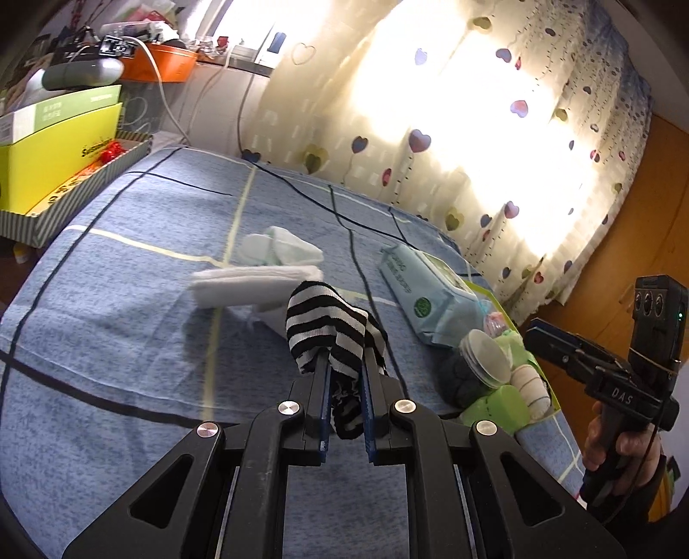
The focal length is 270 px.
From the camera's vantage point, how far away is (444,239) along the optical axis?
689 millimetres

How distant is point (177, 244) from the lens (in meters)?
0.226

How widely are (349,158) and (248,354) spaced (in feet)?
1.735

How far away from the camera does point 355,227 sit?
1.572 feet

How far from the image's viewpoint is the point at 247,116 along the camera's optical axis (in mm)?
472

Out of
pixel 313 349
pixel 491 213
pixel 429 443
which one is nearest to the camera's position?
pixel 429 443

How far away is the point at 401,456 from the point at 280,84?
0.588 meters

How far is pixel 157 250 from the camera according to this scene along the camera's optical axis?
20.6 cm

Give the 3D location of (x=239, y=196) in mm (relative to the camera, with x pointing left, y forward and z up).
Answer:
(153, 356, 137)

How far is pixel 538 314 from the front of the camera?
95.3 cm

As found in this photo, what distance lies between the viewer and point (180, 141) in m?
0.441

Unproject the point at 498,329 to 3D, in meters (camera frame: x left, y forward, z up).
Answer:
(-0.268, 0.396, -0.071)

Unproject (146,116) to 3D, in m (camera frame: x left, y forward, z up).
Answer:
(0.425, 0.359, 0.373)

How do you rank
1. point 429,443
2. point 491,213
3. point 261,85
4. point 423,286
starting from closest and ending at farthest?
point 429,443, point 423,286, point 261,85, point 491,213

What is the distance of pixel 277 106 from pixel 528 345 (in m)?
0.574

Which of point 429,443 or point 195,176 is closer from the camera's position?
point 429,443

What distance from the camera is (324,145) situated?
53.6cm

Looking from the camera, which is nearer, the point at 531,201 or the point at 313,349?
the point at 313,349

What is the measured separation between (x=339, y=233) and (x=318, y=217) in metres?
0.062

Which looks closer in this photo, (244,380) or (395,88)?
(244,380)

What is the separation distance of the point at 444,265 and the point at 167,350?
0.342 metres

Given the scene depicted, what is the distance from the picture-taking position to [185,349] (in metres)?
0.160

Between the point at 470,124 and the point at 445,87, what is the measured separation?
124 millimetres
